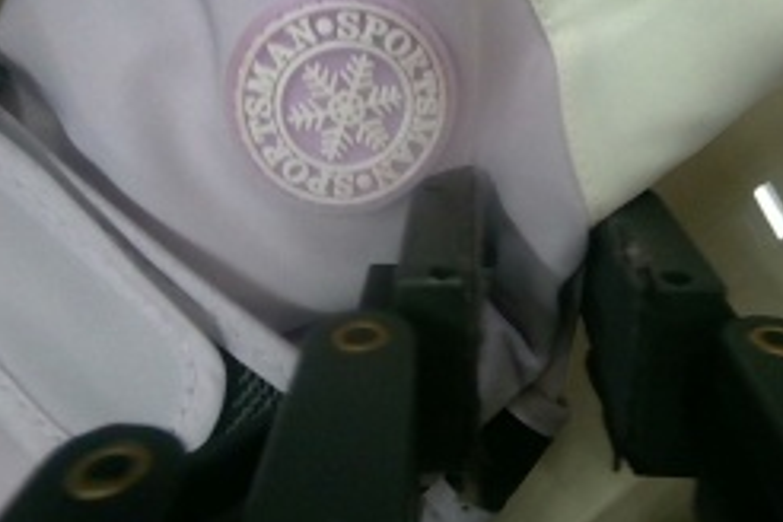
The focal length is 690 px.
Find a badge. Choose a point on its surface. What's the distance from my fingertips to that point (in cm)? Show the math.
Where the fingertips would meet: pixel (515, 240), depth ~ 11.2 cm
Badge: pixel (338, 106), depth ~ 8.7 cm
Forward = object depth - fingertip depth = 8.7 - 11.2 = -2.5 cm
Right of the fingertips ~ -2.4 cm
Down from the fingertips ~ -1.8 cm
Distance = sqrt(forward**2 + right**2 + down**2) = sqrt((-2.5)**2 + (-2.4)**2 + (-1.8)**2) = 3.9 cm
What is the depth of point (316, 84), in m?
0.086
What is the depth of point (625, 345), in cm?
7.8
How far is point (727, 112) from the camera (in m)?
0.092
